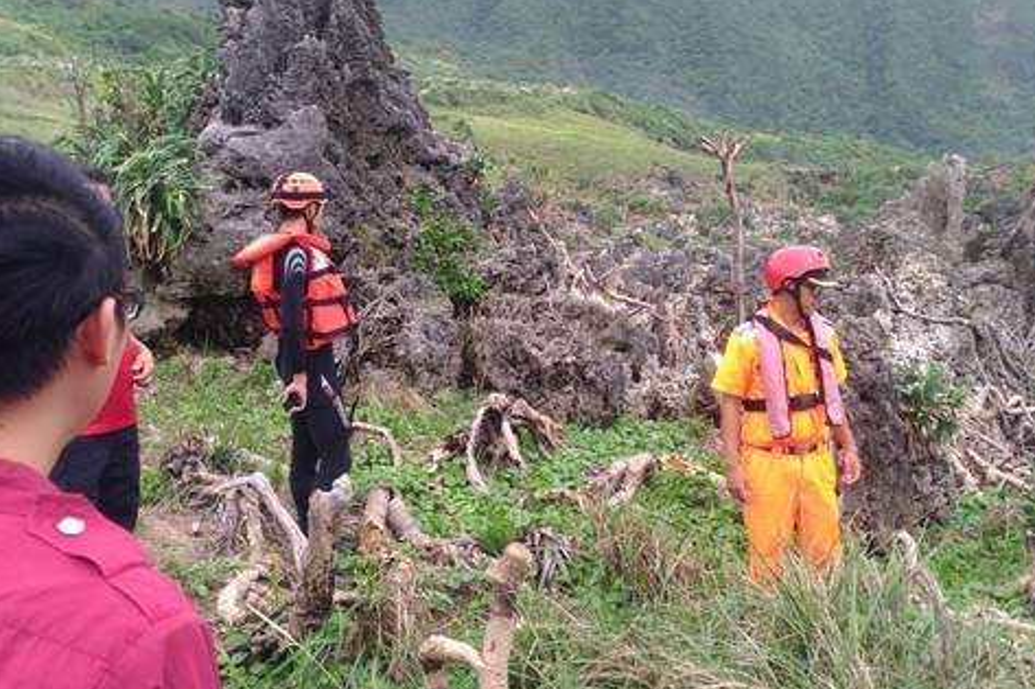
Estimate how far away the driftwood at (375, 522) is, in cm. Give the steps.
Opposite edges: (377, 485), (374, 557)
Real size ~ 34.5 cm
Size in the image = sqrt((377 - 374)**2 + (557 - 485)**2) = 72 px
Focal length ~ 1030 px
Distance = focal length * real size / size in the image = 1030 * 34.5 / 72 = 493.5 cm
